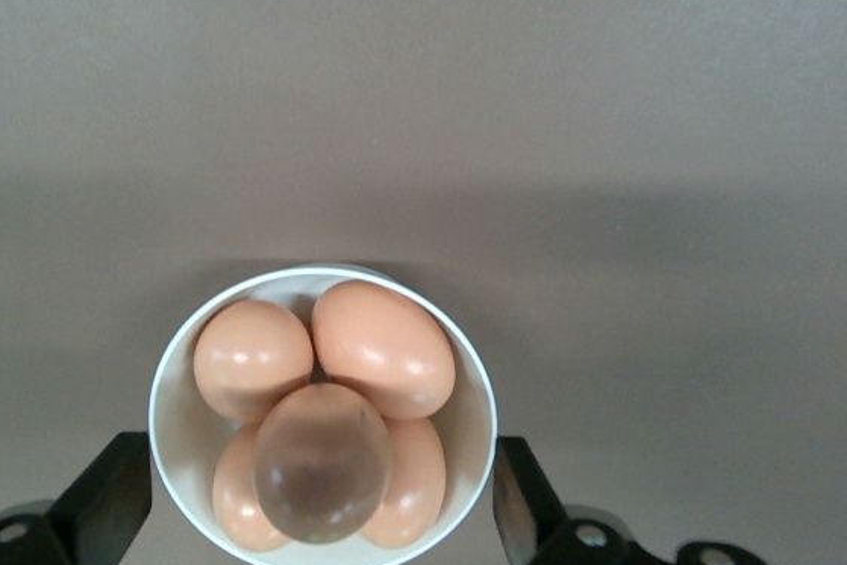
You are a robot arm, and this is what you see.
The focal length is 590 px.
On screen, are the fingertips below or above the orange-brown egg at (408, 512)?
Above.
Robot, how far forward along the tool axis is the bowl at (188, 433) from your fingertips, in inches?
1.7in.
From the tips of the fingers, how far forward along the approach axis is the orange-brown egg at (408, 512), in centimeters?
2.9cm.
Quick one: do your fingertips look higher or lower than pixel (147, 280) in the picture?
Lower.
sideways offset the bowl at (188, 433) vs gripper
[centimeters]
5.2cm left.
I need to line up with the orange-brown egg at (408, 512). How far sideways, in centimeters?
2.5cm right.
